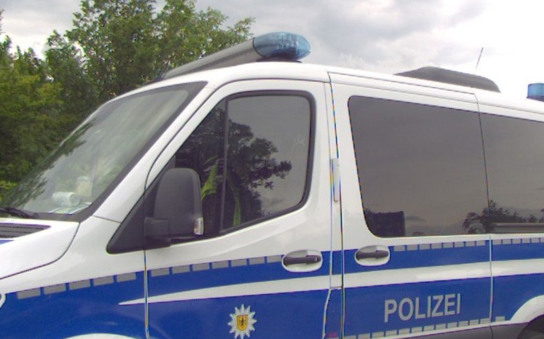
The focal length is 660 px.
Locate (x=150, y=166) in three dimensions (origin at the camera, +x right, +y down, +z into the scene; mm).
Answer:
(-917, -22, 4986)

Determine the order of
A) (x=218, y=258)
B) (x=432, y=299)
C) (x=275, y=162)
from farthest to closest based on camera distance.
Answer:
(x=432, y=299), (x=275, y=162), (x=218, y=258)

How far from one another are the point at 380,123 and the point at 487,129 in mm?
951

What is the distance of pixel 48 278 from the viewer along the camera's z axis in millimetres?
2666

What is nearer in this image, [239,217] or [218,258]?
[218,258]

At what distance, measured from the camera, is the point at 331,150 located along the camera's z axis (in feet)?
11.9

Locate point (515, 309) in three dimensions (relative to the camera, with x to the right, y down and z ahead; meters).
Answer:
(1.61, 0.90, 4.41)

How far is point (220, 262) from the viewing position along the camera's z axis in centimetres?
320

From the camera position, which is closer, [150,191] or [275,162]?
[275,162]

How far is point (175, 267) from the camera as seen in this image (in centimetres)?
300

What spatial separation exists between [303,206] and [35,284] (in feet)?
4.69

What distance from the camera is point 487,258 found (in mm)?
4318

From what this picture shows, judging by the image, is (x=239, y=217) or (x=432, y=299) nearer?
(x=239, y=217)

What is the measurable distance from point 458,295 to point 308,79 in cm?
161

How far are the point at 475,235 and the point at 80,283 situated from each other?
264 centimetres

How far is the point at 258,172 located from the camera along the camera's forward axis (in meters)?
3.75

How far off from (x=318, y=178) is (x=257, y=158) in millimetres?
466

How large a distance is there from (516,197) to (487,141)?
2.03ft

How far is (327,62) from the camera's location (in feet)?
12.4

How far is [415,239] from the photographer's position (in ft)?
13.0

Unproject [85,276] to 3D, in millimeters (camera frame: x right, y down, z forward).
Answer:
(-783, 433, 2728)

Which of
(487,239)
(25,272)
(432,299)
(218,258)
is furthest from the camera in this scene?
(487,239)

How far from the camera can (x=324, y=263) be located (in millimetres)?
3512
